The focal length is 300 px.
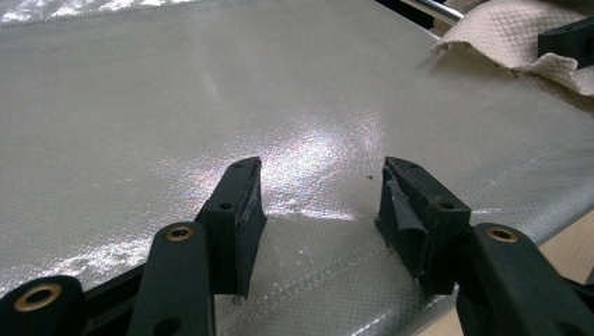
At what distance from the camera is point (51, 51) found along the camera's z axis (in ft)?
0.89

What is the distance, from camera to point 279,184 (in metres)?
0.17

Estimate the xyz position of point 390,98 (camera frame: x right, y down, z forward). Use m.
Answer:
(0.070, -0.051, 0.224)

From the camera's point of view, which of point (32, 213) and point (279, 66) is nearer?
point (32, 213)

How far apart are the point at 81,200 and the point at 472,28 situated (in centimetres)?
29.9

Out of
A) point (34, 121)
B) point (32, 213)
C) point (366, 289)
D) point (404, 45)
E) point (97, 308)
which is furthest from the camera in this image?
point (404, 45)

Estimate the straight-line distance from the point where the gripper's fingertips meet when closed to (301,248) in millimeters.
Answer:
32

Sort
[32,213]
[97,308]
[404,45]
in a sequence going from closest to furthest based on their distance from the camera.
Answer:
[97,308]
[32,213]
[404,45]

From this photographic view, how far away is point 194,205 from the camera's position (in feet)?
0.50

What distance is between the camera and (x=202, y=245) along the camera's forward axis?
0.209ft

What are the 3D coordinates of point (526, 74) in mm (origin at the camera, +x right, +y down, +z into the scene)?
(182, -73, 237)

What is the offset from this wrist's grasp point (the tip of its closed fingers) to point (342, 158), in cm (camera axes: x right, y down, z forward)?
(1.7, -1.2, 6.8)

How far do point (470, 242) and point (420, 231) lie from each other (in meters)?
0.01

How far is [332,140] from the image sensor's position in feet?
0.63

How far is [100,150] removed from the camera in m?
0.18

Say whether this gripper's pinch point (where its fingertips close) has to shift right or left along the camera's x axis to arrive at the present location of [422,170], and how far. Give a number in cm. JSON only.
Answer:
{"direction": "right", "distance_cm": 3.0}

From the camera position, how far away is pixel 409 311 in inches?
3.74

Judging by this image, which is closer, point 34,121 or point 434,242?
point 434,242

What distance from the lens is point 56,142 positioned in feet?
0.62

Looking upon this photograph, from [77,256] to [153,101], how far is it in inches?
5.11

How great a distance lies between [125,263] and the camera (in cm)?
11.6

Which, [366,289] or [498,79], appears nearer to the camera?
[366,289]

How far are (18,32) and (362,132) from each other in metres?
0.35

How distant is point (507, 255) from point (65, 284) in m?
0.09

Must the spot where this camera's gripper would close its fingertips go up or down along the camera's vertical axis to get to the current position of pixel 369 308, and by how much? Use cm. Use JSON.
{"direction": "down", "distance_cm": 3.9}

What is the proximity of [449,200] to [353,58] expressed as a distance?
0.21 metres

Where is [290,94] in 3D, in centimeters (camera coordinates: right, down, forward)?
(-0.4, -5.5, 22.7)
